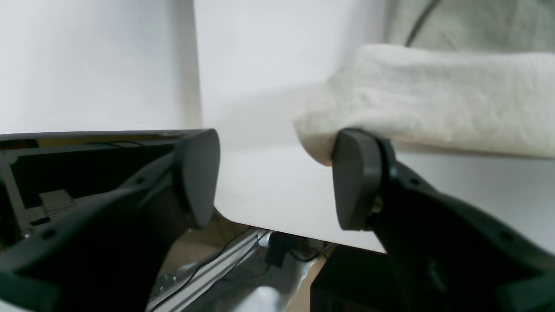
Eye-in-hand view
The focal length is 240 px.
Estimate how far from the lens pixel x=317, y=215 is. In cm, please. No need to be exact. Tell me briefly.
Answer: The depth is 27 cm.
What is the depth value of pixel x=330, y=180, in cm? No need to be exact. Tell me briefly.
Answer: Estimated at 26 cm.
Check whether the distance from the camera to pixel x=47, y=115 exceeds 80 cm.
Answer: no
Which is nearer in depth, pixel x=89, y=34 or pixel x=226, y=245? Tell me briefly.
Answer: Pixel x=89, y=34, by the look of it.
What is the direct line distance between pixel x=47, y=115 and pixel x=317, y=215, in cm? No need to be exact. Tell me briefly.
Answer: Somewhere around 46 cm.
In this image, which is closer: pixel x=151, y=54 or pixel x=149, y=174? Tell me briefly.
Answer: Pretty sure it's pixel x=149, y=174.
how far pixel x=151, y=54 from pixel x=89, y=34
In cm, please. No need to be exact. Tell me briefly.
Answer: 10 cm
